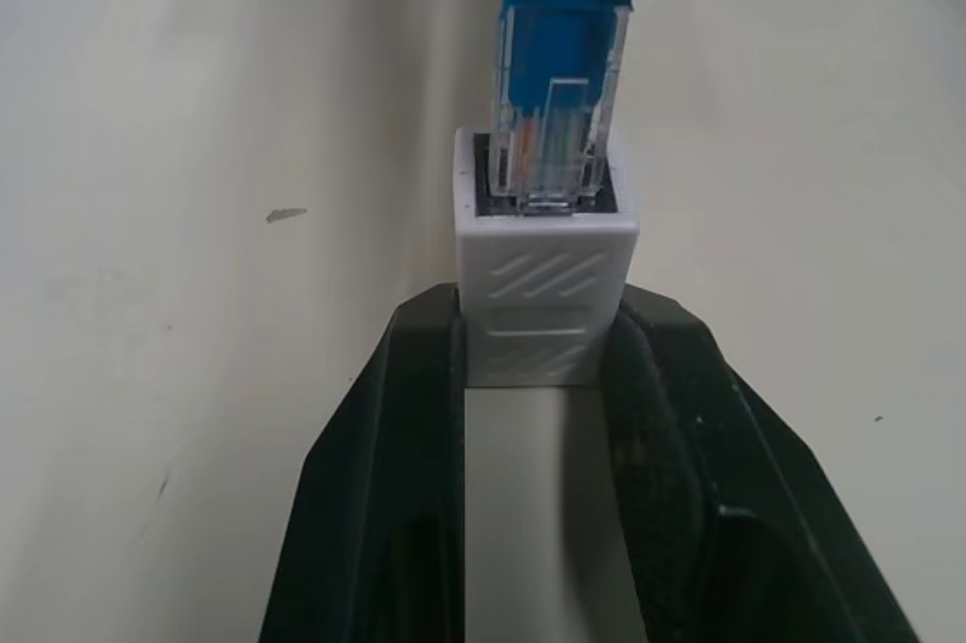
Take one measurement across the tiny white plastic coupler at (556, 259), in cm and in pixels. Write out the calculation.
Physical size: about 2.0 cm
Edge pixels: (456, 259), (630, 259)
Size in the image = 630 - 456 = 174 px
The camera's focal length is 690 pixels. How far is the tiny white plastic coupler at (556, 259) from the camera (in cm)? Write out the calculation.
Distance = focal length * physical size / size in the image = 690 * 2.0 / 174 = 7.9 cm
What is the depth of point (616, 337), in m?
0.09
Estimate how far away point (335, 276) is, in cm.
11.4
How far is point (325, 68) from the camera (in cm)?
14.8
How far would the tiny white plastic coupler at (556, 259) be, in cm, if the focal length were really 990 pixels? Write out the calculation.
Distance = focal length * physical size / size in the image = 990 * 2.0 / 174 = 11.4 cm
